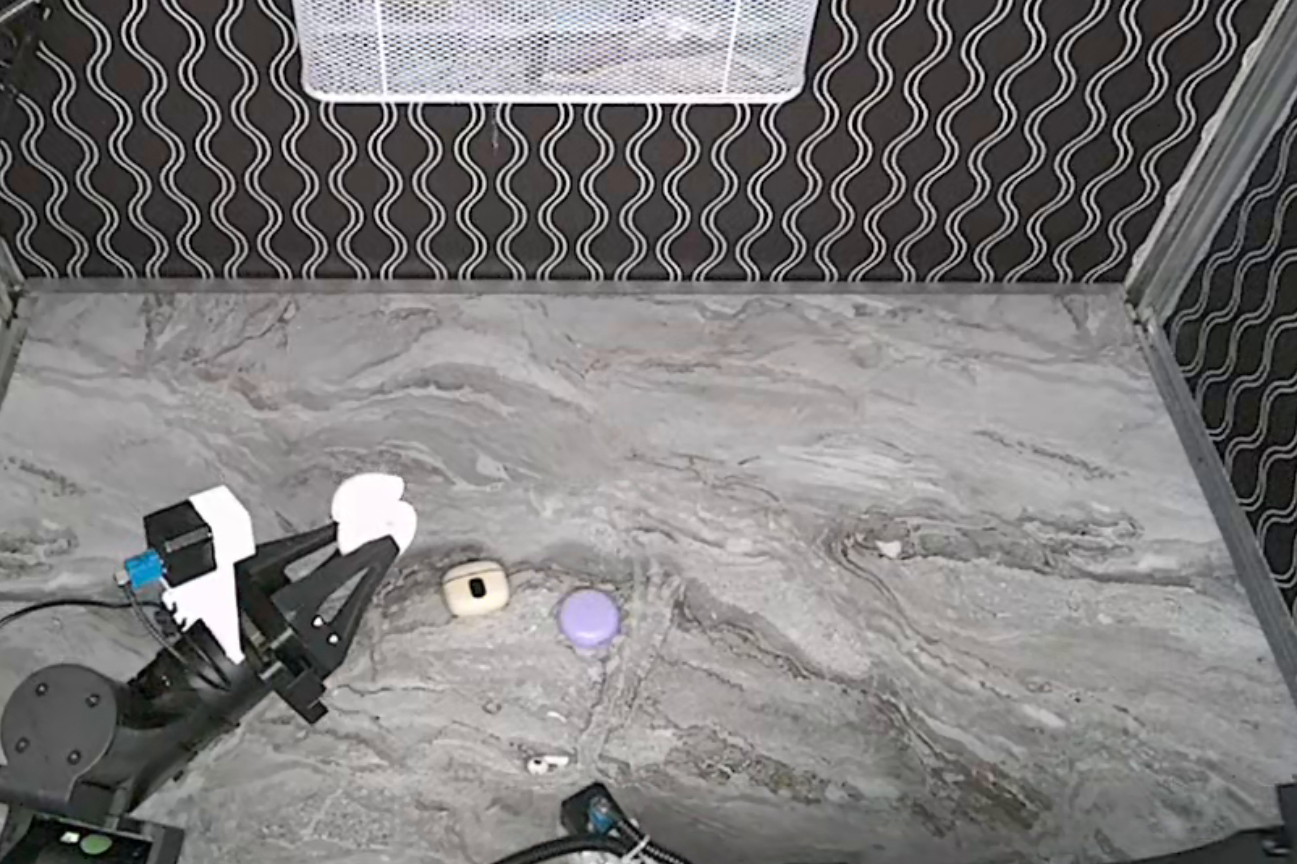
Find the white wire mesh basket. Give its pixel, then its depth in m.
(397, 0), 1.039 m
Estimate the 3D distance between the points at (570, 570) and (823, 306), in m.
0.41
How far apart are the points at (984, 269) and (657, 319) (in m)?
0.35
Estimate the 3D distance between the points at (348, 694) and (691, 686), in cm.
27.2
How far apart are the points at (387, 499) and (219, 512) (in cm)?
11.4
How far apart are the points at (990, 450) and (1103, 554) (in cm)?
13.2
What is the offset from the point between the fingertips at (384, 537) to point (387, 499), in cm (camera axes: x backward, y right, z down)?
0.4, 0.2, -2.3
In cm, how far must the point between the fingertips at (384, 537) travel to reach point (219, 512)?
11.8
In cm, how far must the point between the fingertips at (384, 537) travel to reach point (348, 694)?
30.1
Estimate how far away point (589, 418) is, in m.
1.13
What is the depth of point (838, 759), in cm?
91.8
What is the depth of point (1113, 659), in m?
0.98
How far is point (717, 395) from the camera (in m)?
1.15
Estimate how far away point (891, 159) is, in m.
1.15
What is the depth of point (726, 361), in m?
1.18
